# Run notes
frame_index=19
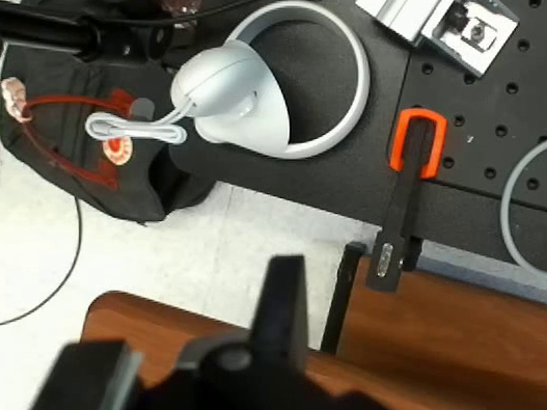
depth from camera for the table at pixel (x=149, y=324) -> 48.9 centimeters
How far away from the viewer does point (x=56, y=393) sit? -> 10.8 centimeters
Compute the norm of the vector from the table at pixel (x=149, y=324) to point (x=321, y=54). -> 20.3 centimeters
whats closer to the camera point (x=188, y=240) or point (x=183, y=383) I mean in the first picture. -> point (x=183, y=383)
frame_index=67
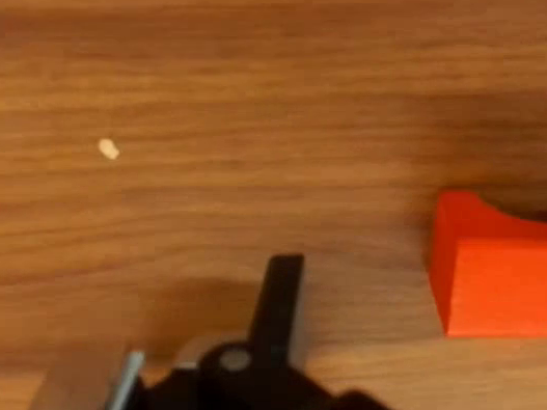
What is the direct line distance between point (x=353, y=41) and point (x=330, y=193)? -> 4.2 centimeters
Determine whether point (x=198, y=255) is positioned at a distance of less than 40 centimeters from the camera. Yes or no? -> yes
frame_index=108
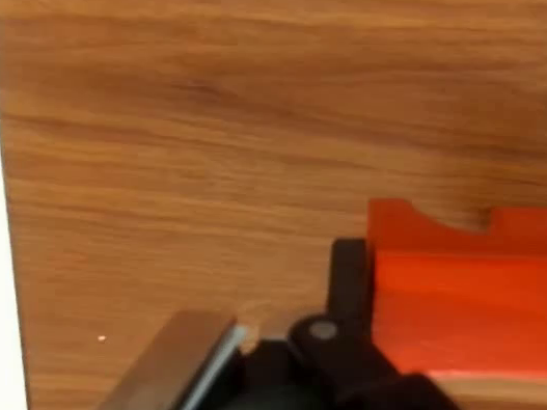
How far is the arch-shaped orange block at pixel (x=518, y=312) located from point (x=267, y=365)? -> 5.7 centimeters
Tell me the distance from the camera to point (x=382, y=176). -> 28.7 centimeters
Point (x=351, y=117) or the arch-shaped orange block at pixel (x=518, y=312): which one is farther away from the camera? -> point (x=351, y=117)
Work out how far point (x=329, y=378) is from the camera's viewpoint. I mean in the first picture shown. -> 45.1 centimeters
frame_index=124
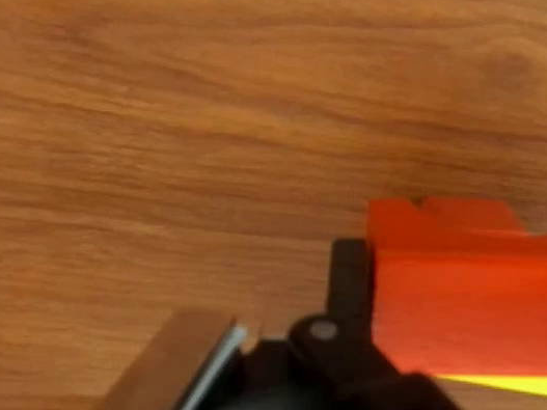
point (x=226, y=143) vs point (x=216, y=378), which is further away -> point (x=226, y=143)
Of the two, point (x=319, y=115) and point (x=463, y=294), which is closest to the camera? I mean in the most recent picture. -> point (x=463, y=294)
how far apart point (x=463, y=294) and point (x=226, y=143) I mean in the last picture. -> 11.6 centimeters
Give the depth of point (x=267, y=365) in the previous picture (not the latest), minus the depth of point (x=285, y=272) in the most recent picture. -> -13.5 centimeters
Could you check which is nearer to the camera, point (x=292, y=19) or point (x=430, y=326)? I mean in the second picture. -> point (x=292, y=19)
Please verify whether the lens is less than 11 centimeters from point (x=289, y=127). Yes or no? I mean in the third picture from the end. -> no
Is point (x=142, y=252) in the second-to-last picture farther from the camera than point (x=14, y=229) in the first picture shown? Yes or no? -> no
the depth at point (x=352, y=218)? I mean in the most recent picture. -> 25.1 centimeters
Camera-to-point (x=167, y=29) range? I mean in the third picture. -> 27.4 centimeters
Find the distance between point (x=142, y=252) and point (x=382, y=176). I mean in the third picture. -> 10.1 centimeters
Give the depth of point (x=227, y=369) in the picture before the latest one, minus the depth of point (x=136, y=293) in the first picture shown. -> -132.3 centimeters
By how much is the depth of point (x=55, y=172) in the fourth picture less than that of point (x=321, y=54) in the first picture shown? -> 24.5 centimeters
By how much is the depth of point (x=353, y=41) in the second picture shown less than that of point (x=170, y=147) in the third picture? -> 10.7 centimeters
